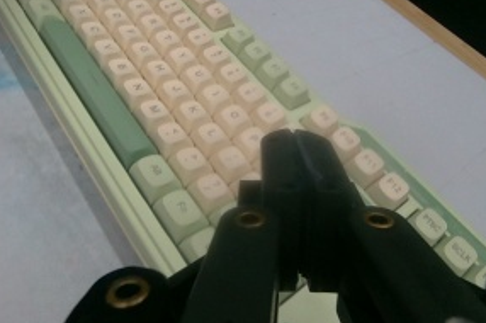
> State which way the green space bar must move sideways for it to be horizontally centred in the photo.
Right.
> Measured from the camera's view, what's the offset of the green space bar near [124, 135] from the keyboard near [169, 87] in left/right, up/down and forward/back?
16 millimetres left, then 29 millimetres down, then 27 millimetres back.
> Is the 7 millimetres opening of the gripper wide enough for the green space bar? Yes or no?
No.
